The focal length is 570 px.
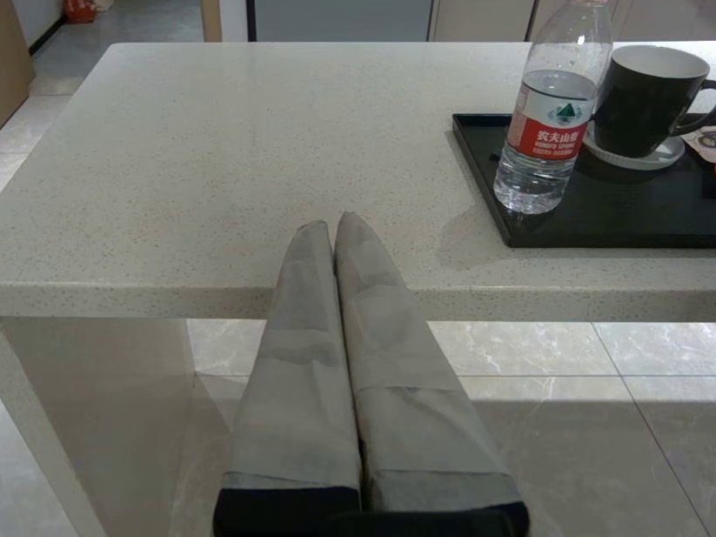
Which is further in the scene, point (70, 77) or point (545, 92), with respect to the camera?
point (70, 77)

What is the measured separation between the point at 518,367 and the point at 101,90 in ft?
4.01

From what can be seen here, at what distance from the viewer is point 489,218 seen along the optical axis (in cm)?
57.4

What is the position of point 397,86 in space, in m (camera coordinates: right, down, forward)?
(0.053, -0.255, 0.816)

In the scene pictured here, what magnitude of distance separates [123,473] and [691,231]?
2.594 feet

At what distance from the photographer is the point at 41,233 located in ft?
1.61

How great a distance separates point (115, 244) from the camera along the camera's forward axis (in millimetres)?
492

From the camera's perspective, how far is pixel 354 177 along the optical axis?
2.025 ft

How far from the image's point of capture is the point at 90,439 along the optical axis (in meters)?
0.69

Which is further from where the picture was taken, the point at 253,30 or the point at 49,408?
the point at 253,30

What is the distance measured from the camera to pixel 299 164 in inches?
24.77

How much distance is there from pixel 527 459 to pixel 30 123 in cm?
256.8

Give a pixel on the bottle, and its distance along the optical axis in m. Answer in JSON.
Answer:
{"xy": [549, 108], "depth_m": 0.503}

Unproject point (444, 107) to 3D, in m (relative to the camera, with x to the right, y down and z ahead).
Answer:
(0.110, -0.210, 0.765)

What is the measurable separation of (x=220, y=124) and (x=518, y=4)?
177.1cm

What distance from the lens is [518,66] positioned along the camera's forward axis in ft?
2.93

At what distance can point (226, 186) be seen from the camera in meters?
0.58

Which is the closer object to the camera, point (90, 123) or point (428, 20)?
point (90, 123)
